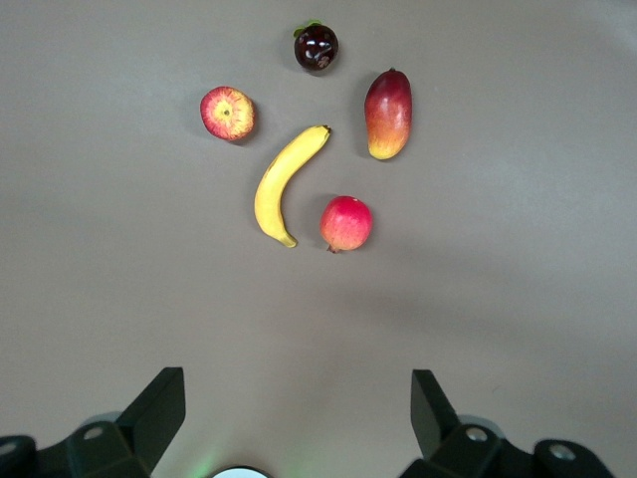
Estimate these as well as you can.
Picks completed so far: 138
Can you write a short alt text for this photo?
Five pieces of fruit lie on a plain grey surface in front of a black gripper.
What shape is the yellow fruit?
Long and curved
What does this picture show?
It shows a banana and four rounded, mostly red or dark fruits on a grey surface, with two black gripper fingers at the bottom edge.
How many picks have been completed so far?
138 picks
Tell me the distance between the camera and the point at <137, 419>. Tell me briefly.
Close to 4.5 in.
